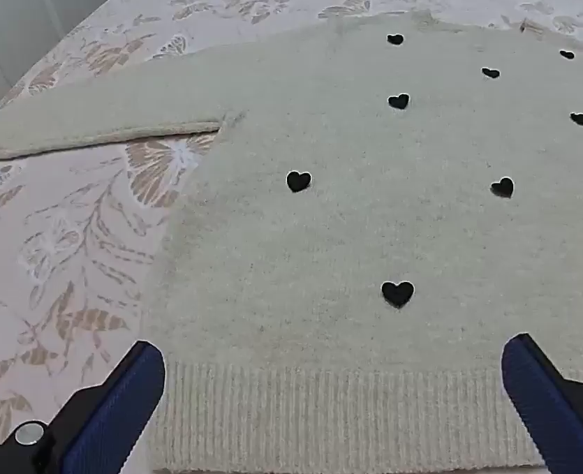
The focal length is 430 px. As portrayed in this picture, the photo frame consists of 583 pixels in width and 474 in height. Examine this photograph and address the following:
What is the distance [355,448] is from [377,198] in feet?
0.60

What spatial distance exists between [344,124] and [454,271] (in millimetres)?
179

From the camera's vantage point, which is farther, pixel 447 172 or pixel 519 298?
pixel 447 172

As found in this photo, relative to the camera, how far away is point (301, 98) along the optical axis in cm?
41.4

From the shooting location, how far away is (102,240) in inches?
13.54

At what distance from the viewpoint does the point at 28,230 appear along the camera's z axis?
1.199 ft

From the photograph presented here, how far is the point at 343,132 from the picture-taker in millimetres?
374

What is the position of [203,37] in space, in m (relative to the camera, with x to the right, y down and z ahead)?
(-0.132, -0.286, 0.566)

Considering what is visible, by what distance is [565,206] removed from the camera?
28.8 centimetres

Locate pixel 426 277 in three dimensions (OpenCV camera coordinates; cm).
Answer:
(8.9, 2.7, 27.3)

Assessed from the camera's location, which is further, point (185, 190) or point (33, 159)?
point (33, 159)

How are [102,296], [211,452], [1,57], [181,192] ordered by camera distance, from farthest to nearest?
[1,57], [181,192], [102,296], [211,452]

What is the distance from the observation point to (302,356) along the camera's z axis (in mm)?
252

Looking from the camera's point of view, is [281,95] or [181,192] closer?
[181,192]

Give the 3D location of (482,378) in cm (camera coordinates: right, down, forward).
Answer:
(11.1, 8.5, 22.6)

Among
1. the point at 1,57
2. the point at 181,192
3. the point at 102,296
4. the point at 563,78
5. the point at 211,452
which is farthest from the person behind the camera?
the point at 1,57

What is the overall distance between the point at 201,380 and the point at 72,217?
215 millimetres

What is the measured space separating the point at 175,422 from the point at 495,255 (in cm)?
23.7

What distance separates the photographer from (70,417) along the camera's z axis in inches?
2.89

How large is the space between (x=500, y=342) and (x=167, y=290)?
227 mm

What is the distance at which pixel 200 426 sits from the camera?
9.33 inches

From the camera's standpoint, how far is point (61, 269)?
12.96 inches
